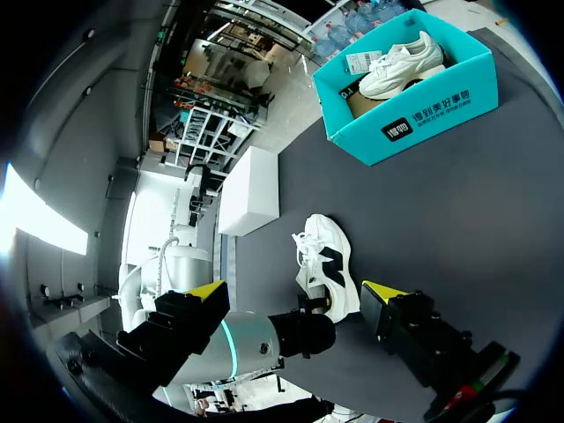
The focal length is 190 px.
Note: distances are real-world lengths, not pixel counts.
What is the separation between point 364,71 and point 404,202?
0.406 metres

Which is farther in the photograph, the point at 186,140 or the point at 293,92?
the point at 186,140

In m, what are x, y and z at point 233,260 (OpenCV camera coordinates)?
(-0.382, 0.267, 1.073)

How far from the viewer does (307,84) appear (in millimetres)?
2228

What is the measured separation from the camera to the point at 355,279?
0.416 metres

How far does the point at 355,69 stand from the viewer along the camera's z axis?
1.293 ft

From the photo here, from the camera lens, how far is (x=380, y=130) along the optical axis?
1.004 ft

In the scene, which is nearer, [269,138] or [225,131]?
[269,138]

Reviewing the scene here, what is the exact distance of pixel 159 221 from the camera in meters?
3.509

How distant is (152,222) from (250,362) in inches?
182.34

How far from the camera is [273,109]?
2.992 metres

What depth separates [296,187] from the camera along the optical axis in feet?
2.194

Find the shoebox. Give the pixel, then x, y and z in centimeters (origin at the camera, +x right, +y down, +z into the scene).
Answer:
(414,110), at (21.4, -19.1, 24.1)

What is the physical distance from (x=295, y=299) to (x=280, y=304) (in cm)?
9.8

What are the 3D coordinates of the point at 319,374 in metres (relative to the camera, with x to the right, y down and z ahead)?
(0.075, 0.492, 0.417)

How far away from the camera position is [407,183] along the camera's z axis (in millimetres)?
347

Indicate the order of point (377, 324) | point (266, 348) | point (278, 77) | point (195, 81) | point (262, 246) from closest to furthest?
point (377, 324), point (266, 348), point (262, 246), point (195, 81), point (278, 77)

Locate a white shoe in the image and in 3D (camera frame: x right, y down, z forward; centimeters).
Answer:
(328, 263), at (7.5, 10.5, 40.9)

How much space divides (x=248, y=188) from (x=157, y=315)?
25.35 inches
